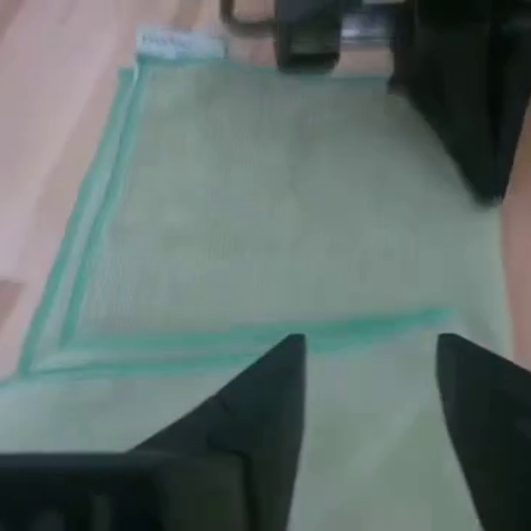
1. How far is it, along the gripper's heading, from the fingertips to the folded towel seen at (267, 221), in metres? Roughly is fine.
0.13 metres
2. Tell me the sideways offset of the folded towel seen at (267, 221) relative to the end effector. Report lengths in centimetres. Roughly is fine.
4 centimetres left
